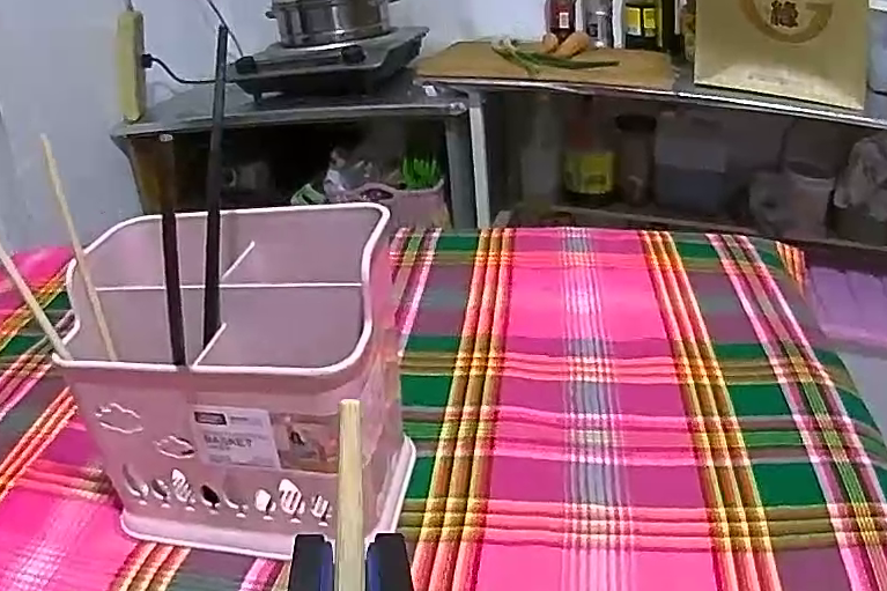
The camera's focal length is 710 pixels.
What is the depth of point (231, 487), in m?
0.324
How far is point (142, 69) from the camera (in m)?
1.369
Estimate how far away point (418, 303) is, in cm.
53.0
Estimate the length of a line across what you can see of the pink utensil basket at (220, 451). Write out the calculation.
Real size: about 17.0 cm
Edges: (224, 213), (247, 552)
Apparent size = sqrt((247 - 224)^2 + (552 - 213)^2) = 340 px
